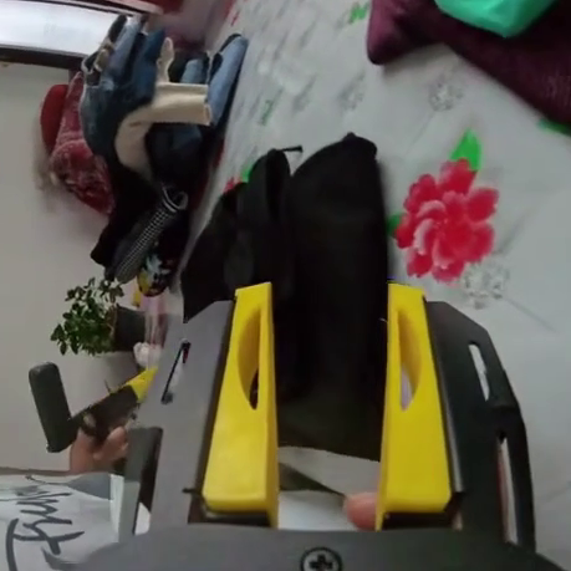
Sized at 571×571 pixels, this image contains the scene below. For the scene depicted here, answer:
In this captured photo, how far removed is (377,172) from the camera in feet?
0.958

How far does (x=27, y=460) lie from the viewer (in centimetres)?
170.9

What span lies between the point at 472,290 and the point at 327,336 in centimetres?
11.9

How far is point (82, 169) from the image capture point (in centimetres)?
179.2

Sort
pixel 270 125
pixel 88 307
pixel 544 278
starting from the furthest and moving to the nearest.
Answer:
1. pixel 88 307
2. pixel 270 125
3. pixel 544 278

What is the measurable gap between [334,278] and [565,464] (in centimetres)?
20.4

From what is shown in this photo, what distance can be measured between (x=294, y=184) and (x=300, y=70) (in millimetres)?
297

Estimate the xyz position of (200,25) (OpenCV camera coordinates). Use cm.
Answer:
(-55.2, -161.7, 182.2)

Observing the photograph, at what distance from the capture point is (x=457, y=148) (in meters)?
0.225

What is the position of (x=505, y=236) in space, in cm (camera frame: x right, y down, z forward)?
(13.3, -3.0, 18.6)

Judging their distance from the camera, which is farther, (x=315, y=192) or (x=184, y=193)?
(x=184, y=193)

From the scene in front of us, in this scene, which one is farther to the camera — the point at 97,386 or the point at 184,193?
the point at 97,386

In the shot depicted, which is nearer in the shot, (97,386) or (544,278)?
(544,278)

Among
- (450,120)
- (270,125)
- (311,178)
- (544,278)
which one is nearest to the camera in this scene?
(544,278)

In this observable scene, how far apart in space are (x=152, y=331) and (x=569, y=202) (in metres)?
1.670

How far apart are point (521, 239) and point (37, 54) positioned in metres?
2.585

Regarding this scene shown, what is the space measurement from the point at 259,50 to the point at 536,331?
87.0 centimetres

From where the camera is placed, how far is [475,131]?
21.1 cm

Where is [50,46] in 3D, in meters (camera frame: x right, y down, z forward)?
(-1.509, -1.503, 1.640)

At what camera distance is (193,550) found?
0.151ft

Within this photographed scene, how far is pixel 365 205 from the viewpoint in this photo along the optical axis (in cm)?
27.6

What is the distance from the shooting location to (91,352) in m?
1.575

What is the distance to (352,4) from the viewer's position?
1.259 feet
